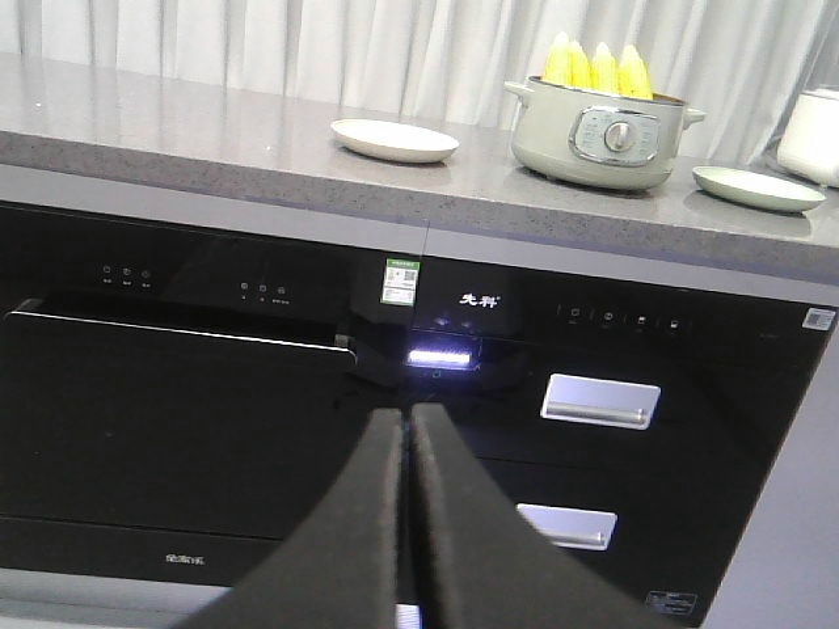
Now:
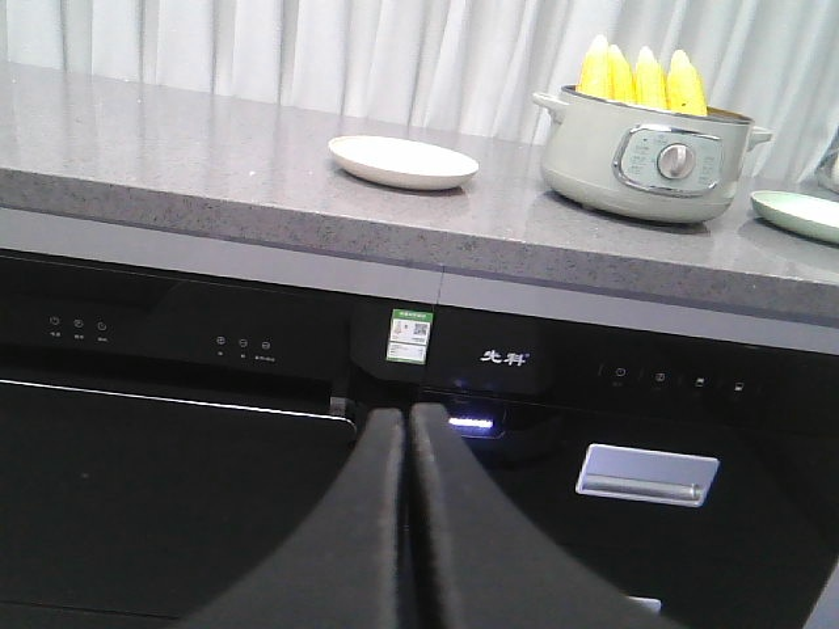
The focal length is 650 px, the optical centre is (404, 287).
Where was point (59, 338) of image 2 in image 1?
[110, 284]
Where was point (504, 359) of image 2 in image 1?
[479, 302]
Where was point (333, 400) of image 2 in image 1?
[338, 336]
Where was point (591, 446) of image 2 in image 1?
[553, 376]
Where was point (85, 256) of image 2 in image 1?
[134, 214]
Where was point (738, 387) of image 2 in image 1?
[674, 324]
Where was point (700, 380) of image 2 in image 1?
[642, 318]
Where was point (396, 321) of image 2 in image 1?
[389, 269]
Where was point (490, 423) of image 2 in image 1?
[468, 357]
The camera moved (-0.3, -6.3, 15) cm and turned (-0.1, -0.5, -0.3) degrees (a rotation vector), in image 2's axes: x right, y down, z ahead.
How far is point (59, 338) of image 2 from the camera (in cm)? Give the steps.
Match in image 1: (110, 284)
Lens distortion: small
Corrected for the turn = (110, 284) rotated by (0.1, 0.5, 0.3) degrees = (117, 281)
Disparity in x = 117 - 59 = 58 px
Pixels from centre = 117 - 404 = -287 px
Depth = (focal length * move right - pixels from centre * move ahead) / disparity = (650 * (-0.3) - (-287) * 15) / 58 = (-195 - (-4305)) / 58 = 4110 / 58 = 70.9 cm
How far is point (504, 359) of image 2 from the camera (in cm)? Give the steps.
Match in image 1: (479, 302)
Lens distortion: small
Corrected for the turn = (479, 302) rotated by (0.1, 0.5, 0.3) degrees = (485, 301)
Disparity in y = 301 - 359 = -58 px
Pixels from centre = 301 - 287 = 14 px
Depth = (focal length * move down - pixels from centre * move ahead) / disparity = (650 * (-6.3) - 14 * 15) / (-58) = (-4095 - 210) / (-58) = -4305 / (-58) = 74.2 cm
